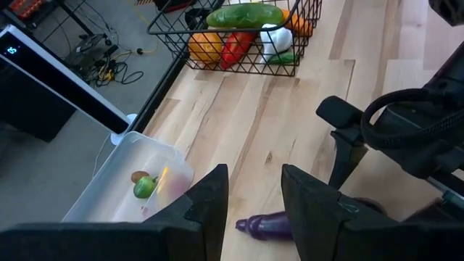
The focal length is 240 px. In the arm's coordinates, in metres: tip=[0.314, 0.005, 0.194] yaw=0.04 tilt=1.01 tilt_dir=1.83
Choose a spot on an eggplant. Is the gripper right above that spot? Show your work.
Eggplant: pixel (266, 227)
Going straight down, the gripper lands at: (303, 248)
Gap right in the picture ≈ -0.037 m
Gap up in the picture ≈ 0.023 m
Picture right, in the arm's axes = (cos(yaw), sin(yaw)) = (cos(0.04), sin(0.04)) = (0.999, 0.040)
Picture up, in the arm's axes = (-sin(yaw), cos(yaw)) = (-0.040, 0.999)
Move = gap right × picture right + gap up × picture up = -0.037 × (0.999, 0.040) + 0.023 × (-0.040, 0.999) = (-0.038, 0.021) m
New position = tip + move = (0.314, 0.005) + (-0.038, 0.021) = (0.276, 0.026) m
Distance to move = √((-0.038)² + 0.021²) = 0.043 m
Lined up (within 0.02 m)? 0.043 ≥ 0.02, so no
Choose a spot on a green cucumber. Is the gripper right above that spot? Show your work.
Green cucumber: pixel (242, 15)
Going straight down, the gripper lands at: (303, 248)
Gap right in the picture ≈ -0.037 m
Gap up in the picture ≈ 0.391 m
Picture right, in the arm's axes = (cos(yaw), sin(yaw)) = (cos(0.04), sin(0.04)) = (0.999, 0.040)
Picture up, in the arm's axes = (-sin(yaw), cos(yaw)) = (-0.040, 0.999)
Move = gap right × picture right + gap up × picture up = -0.037 × (0.999, 0.040) + 0.391 × (-0.040, 0.999) = (-0.053, 0.389) m
New position = tip + move = (0.314, 0.005) + (-0.053, 0.389) = (0.261, 0.394) m
Distance to move = √((-0.053)² + 0.389²) = 0.393 m
Lined up (within 0.02 m)? 0.393 ≥ 0.02, so no
